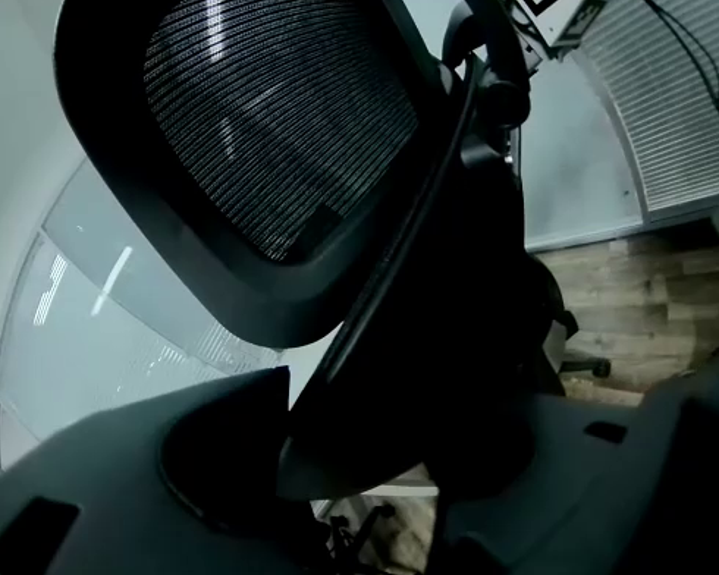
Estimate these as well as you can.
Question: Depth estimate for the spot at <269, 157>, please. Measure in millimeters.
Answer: Close to 139 millimeters.

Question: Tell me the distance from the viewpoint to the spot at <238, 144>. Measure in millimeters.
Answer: 130 millimeters or so.

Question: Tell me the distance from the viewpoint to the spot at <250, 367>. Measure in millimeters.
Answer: Depth: 1054 millimeters.

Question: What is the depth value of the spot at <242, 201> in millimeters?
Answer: About 137 millimeters from the camera.

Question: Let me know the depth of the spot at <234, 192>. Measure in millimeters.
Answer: About 134 millimeters from the camera.

